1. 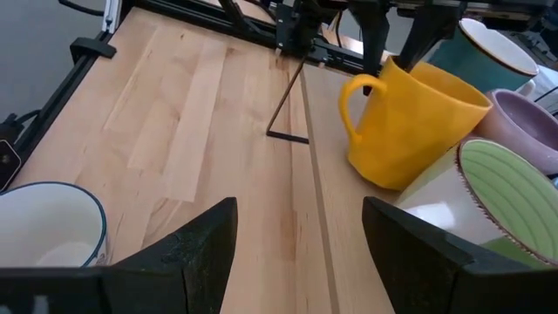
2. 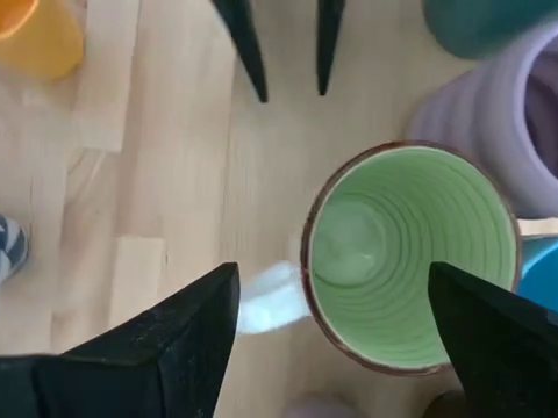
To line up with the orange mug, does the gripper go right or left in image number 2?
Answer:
Left
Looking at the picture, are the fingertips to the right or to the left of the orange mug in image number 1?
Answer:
Left
